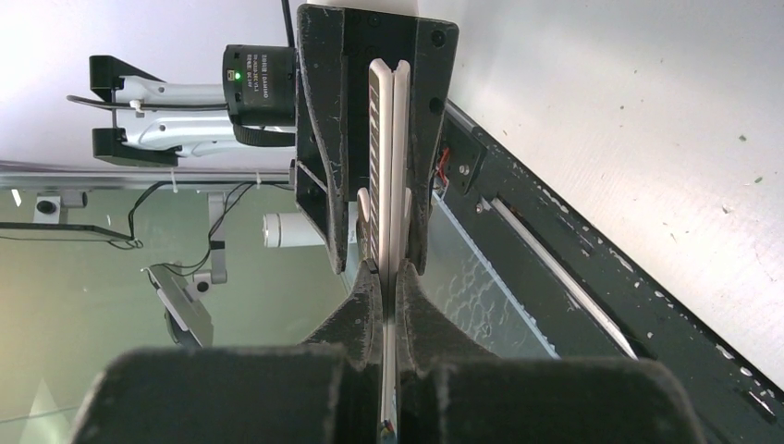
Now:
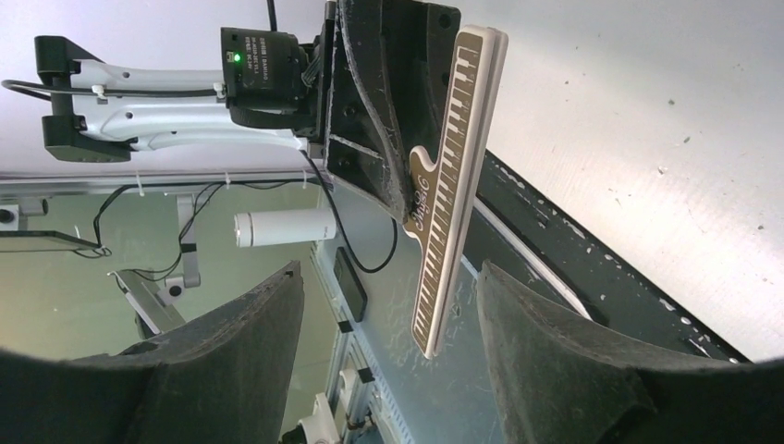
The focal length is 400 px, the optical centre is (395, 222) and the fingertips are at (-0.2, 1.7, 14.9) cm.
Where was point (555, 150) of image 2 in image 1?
[604, 177]
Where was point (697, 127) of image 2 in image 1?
[771, 167]
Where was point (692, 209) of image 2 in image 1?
[760, 254]
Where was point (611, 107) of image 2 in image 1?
[671, 138]
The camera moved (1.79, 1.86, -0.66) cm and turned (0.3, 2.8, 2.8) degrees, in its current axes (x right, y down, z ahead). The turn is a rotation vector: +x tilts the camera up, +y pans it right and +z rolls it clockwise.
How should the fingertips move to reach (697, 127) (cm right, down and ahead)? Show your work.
Same point in image 1: (771, 167)
Lens distortion: small
With the camera's turn undone = (771, 167) rotated by (-0.3, -2.8, -2.8) degrees = (733, 154)
Parallax in x = 733 - 697 = 36 px
Pixels from centre = 733 - 395 = 338 px
Depth = (focal length * move right - pixels from centre * move ahead) / parallax = (400 * 1.79 - 338 * (-0.66)) / 36 = (716 - (-223.08)) / 36 = 939.08 / 36 = 26.1 cm
Right of the camera ≈ 20.0 cm
Down from the camera ≈ -6.3 cm
From the fingertips = (right, down, depth) - fingertips = (20.0, -6.3, 26.1) - (-0.2, 1.7, 14.9) = (20.2, -8.0, 11.2) cm
If I closed now, would that point be between the fingertips? no
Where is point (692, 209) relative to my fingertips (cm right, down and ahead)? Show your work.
Same point in image 1: (760, 254)
Lens distortion: small
With the camera's turn undone = (760, 254) rotated by (-0.3, -2.8, -2.8) degrees = (727, 238)
Parallax in x = 727 - 692 = 35 px
Pixels from centre = 727 - 395 = 332 px
Depth = (focal length * move right - pixels from centre * move ahead) / parallax = (400 * 1.79 - 332 * (-0.66)) / 35 = (716 - (-219.12)) / 35 = 935.12 / 35 = 26.7 cm
Right of the camera ≈ 20.1 cm
Down from the camera ≈ -0.9 cm
From the fingertips = (right, down, depth) - fingertips = (20.1, -0.9, 26.7) - (-0.2, 1.7, 14.9) = (20.3, -2.6, 11.8) cm
If I closed now, would that point be between the fingertips? no
